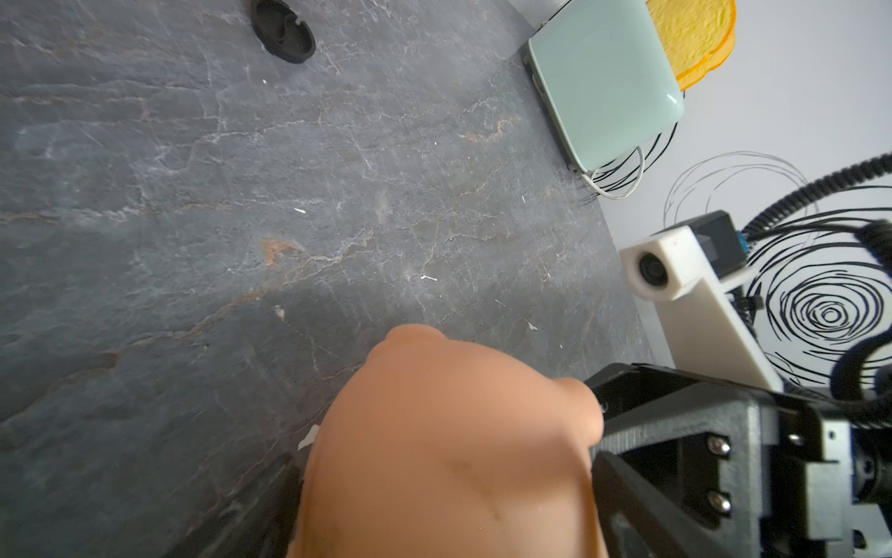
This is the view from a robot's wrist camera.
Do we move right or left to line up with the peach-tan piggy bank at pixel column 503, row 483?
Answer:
Right for the peach-tan piggy bank at pixel column 503, row 483.
